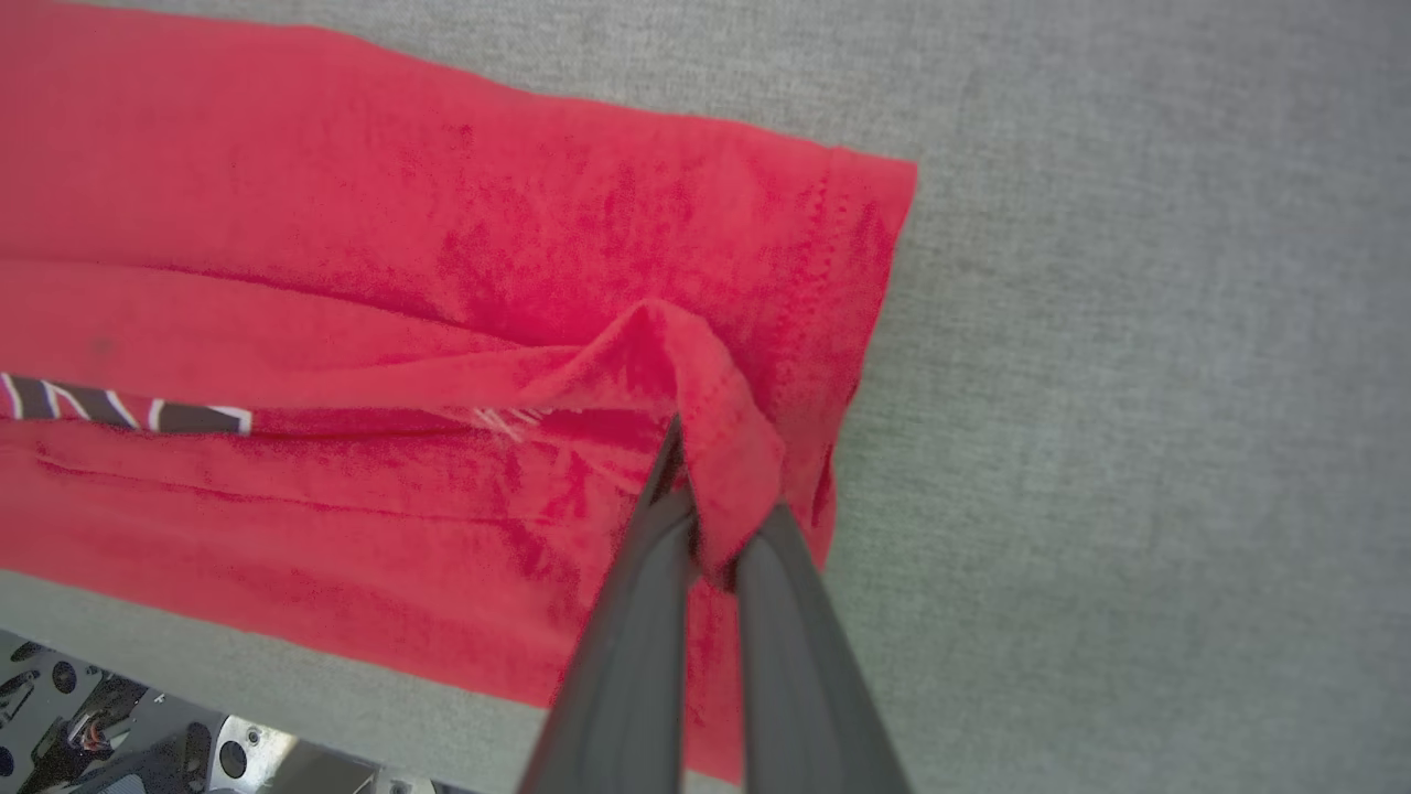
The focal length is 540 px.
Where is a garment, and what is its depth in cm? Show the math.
Position in the image: (332, 221)
Edges: (332, 652), (462, 72)
Apparent span = sqrt((462 - 332)**2 + (652 - 72)**2) = 594 px
Actual span ~ 14.0 cm
Depth = focal length * actual span / apparent span = 540 * 14.0 / 594 = 12.7 cm
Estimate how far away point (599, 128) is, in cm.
11.1
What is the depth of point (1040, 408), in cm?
11.6
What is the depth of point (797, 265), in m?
0.107
